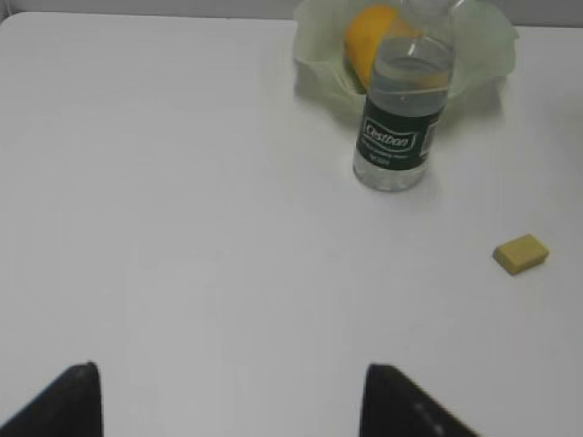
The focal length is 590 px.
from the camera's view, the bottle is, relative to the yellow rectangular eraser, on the left.
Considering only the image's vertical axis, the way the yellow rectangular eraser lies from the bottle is down.
